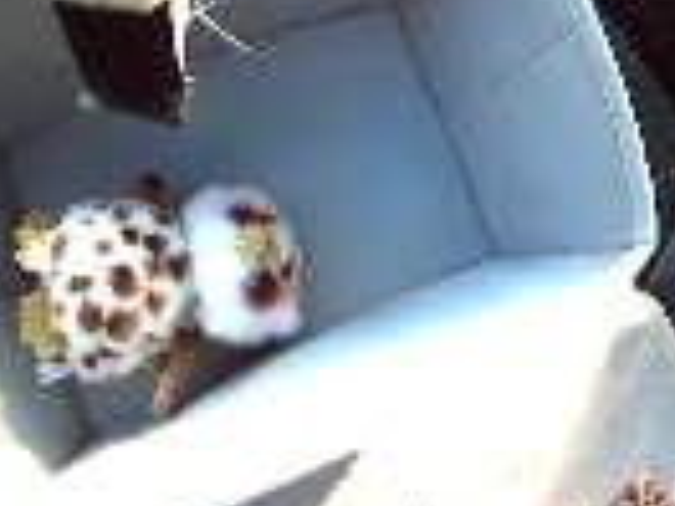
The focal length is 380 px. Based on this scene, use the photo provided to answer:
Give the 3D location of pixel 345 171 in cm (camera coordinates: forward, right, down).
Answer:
(26.4, 0.4, -5.6)

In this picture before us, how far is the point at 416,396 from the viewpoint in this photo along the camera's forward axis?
4.70 inches

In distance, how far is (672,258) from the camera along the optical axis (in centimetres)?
48.5

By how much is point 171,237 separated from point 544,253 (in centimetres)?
20.5

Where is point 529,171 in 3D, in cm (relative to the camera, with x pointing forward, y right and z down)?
(20.2, 10.8, -4.9)

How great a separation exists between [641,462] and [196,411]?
43.6cm

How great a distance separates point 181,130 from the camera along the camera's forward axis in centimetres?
25.7

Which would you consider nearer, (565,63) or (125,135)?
(565,63)

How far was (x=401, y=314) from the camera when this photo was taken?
0.22m

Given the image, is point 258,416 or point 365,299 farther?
point 365,299

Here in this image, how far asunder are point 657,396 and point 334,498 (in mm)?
347

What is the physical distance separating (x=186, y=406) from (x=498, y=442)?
24.5 cm

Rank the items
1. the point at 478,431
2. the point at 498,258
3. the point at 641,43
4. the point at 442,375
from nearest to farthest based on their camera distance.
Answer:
the point at 442,375 → the point at 498,258 → the point at 478,431 → the point at 641,43

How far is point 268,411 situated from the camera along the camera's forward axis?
0.16 m

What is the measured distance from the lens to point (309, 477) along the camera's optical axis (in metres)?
0.27

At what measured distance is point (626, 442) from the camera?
0.29m

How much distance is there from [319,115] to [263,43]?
71mm

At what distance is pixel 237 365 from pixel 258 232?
0.11m

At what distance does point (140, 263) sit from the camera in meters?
0.17

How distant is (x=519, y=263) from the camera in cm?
21.4

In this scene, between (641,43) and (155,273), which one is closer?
(155,273)

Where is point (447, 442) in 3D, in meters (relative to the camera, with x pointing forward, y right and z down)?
(0.279, 0.083, 0.152)

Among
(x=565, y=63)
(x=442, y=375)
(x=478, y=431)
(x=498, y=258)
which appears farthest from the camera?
(x=478, y=431)
